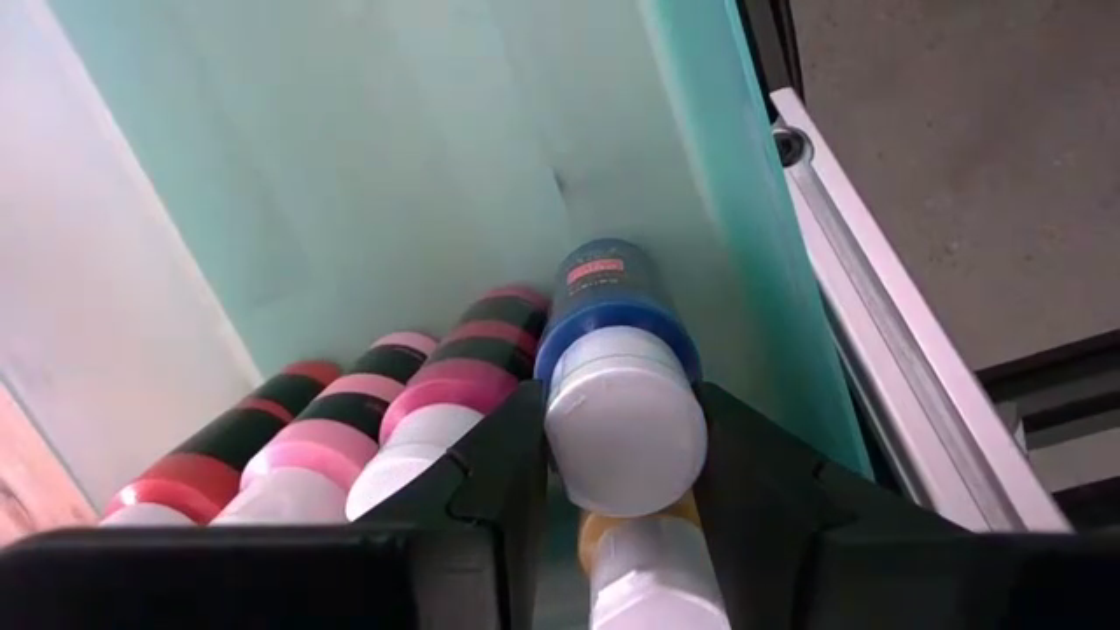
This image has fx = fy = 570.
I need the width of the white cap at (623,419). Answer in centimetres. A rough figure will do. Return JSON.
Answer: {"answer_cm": 2}
